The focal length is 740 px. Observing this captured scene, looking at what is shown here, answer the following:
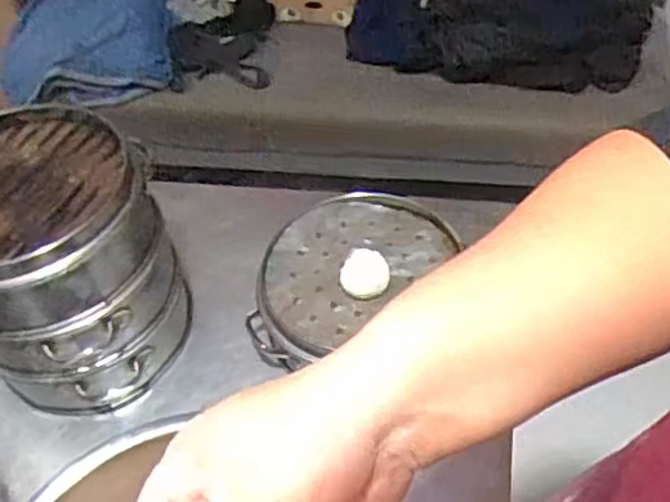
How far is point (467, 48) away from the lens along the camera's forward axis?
1.63 meters

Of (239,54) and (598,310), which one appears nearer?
(598,310)

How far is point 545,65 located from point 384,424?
1.56 metres

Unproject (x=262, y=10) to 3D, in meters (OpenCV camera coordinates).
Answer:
(-0.187, -0.621, 1.969)

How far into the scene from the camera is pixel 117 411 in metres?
0.69

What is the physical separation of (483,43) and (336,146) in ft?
1.31

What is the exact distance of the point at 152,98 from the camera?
1765 millimetres

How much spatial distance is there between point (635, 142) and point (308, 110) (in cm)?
141.0

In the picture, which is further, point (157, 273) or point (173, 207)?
point (173, 207)

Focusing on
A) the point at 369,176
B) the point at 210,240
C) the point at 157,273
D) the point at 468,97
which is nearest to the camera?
the point at 157,273

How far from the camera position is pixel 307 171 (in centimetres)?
183.6

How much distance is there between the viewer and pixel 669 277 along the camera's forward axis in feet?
1.02

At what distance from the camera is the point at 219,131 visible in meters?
1.77

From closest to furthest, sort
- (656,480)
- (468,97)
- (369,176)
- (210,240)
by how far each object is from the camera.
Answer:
(656,480) < (210,240) < (468,97) < (369,176)

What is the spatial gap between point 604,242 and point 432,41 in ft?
5.11

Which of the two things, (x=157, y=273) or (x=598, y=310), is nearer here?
(x=598, y=310)

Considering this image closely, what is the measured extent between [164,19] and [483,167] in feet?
3.08

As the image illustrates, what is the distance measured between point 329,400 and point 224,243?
55.9 centimetres

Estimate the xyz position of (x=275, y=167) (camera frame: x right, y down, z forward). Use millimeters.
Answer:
(-147, -203, 1847)

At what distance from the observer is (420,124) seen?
1.66m

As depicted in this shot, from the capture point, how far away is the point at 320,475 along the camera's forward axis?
0.27 m

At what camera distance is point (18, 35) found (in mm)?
1830

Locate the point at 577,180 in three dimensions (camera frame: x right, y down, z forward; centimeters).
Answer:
(10.8, -3.1, 32.8)
